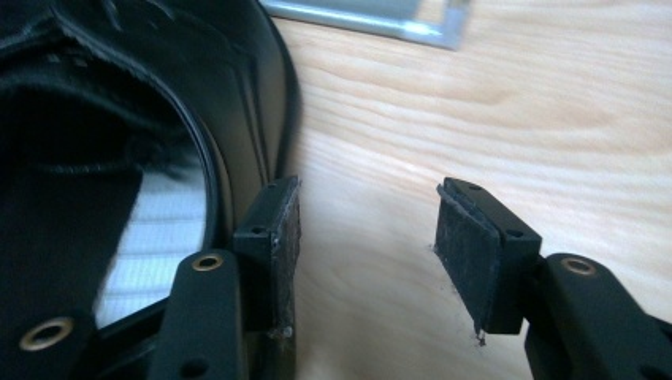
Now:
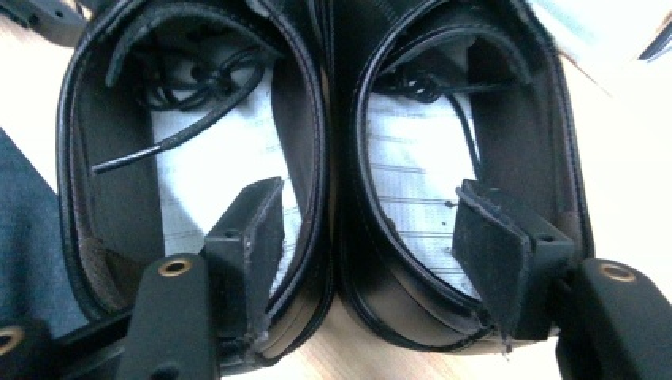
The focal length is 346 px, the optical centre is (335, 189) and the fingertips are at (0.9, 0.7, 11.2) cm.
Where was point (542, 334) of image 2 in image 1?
[275, 314]
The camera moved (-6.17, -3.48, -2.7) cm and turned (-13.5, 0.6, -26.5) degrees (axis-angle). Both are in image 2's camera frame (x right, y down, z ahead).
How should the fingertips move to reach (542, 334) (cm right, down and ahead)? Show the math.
Match in image 1: (275, 314)
Lens distortion: small
With the camera's turn undone = (275, 314) rotated by (13.5, -0.6, 26.5) degrees = (245, 192)
Disparity in x = 245 − 542 = -297 px
Pixels from centre = 245 − 335 = -90 px
Depth = (focal length × move right − pixels from centre × move ahead) ÷ disparity = (346 × (-6.17) − (-90) × (-2.7)) ÷ (-297) = (-2134.82 − 243) ÷ (-297) = -2377.82 ÷ (-297) = 8.0 cm
Right of the camera = (x − centre x) × depth ÷ focal length = (542 − 335) × 8.0 ÷ 346 = 4.8 cm
Down from the camera = (y − centre y) × depth ÷ focal length = (334 − 189) × 8.0 ÷ 346 = 3.4 cm
Offset = (right, down, depth) − fingertips = (4.8, 3.4, 8.0) − (0.9, 0.7, 11.2) = (3.9, 2.7, -3.2) cm
Would the fingertips close on that exact spot? maybe
